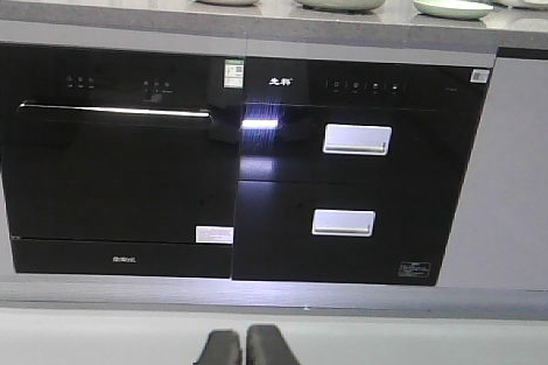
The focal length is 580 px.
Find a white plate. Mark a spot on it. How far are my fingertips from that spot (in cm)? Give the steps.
Where the fingertips would meet: at (240, 364), depth ≈ 12.0 cm
White plate: at (435, 6), depth ≈ 141.0 cm
Forward = object depth − fingertip depth = 141.0 − 12.0 = 129.0 cm
Right of the fingertips ≈ 47.4 cm
Down from the fingertips ≈ -54.9 cm
Total distance = √(forward² + right² + down²) = √(129.0² + 47.4² + (-54.9)²) = 148.0 cm
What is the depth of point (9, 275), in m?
1.570
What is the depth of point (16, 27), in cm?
127.3
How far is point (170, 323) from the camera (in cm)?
159.3
